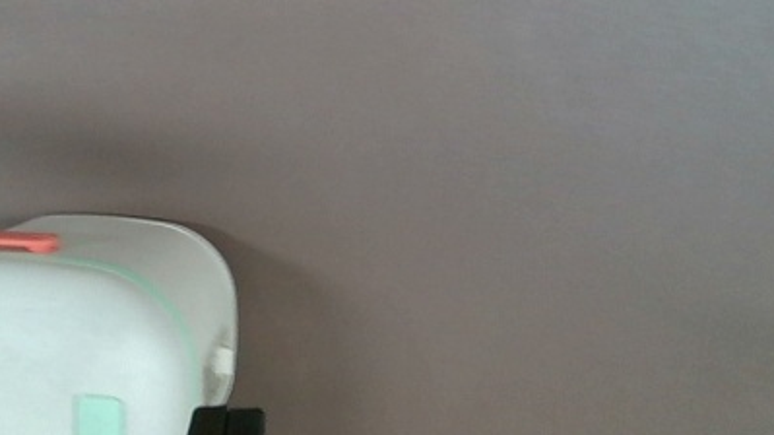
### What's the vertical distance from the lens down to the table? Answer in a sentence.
The lens's height over the table is 51.6 cm.

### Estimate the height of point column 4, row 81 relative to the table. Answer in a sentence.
Relative to the table, the height of point column 4, row 81 is 0.0 cm.

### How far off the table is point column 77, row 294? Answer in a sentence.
Measured up from the table, point column 77, row 294 is at 17.0 cm.

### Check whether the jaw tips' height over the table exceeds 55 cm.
No

